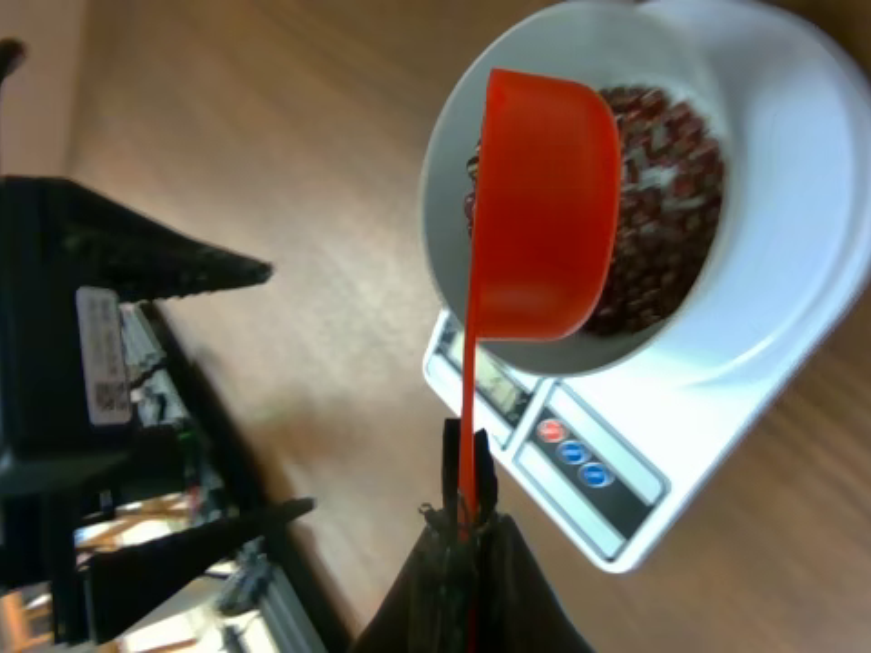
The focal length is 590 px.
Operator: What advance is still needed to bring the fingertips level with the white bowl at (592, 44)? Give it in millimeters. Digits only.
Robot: 149
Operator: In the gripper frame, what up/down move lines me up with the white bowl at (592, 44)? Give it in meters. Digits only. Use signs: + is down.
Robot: -0.075
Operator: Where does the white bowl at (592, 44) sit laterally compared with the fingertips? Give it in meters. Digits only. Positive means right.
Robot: +0.037
